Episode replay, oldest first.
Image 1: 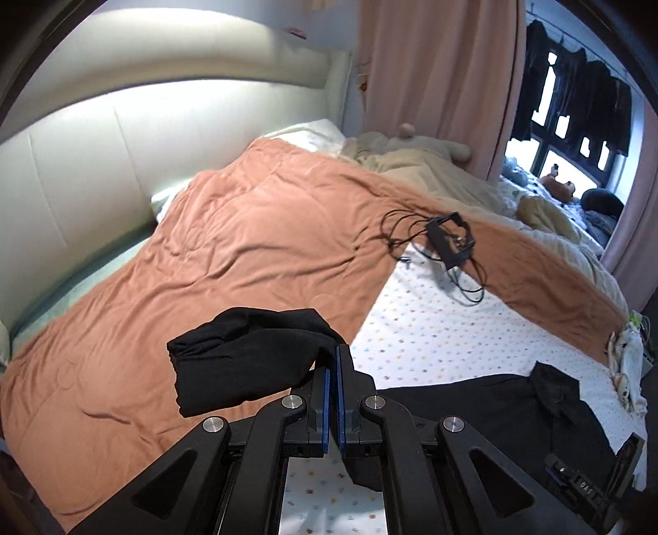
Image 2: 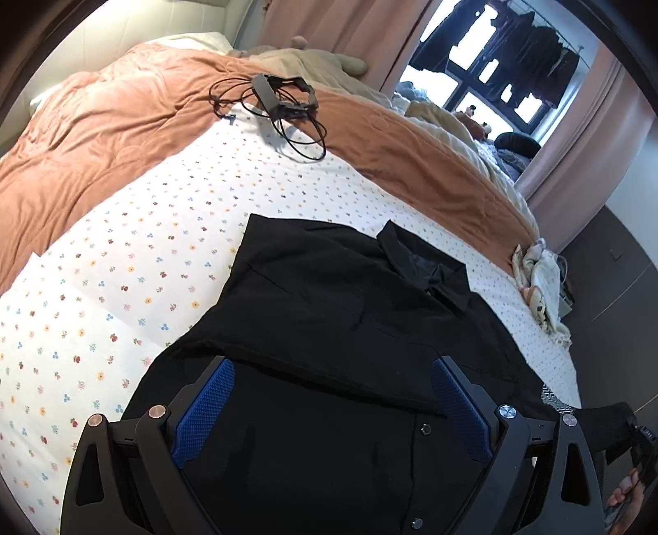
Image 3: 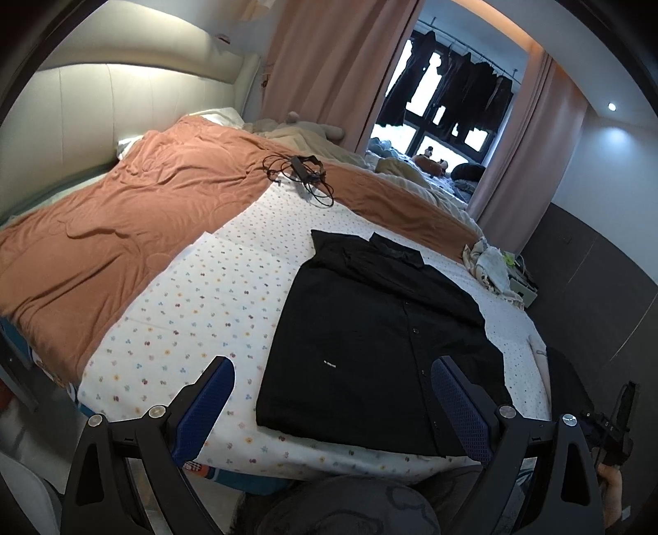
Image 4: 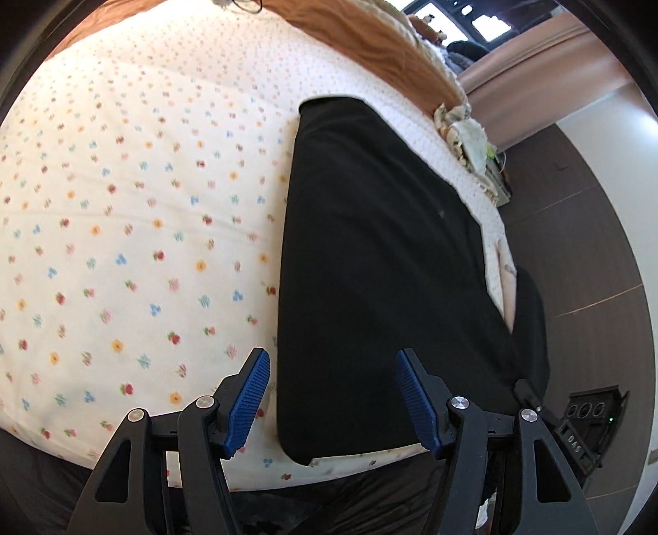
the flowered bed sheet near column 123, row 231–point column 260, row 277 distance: 11.1 centimetres.
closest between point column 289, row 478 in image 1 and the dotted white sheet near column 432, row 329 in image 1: Point column 289, row 478 in image 1.
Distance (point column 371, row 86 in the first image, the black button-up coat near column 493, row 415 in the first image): 150.8 centimetres.
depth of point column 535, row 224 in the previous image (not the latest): 164.6 centimetres.
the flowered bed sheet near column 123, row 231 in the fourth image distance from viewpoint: 12.6 centimetres.
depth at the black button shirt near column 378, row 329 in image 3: 44.6 centimetres.
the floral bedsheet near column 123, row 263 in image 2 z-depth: 19.3 centimetres.
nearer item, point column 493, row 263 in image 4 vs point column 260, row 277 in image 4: Point column 260, row 277 in image 4.
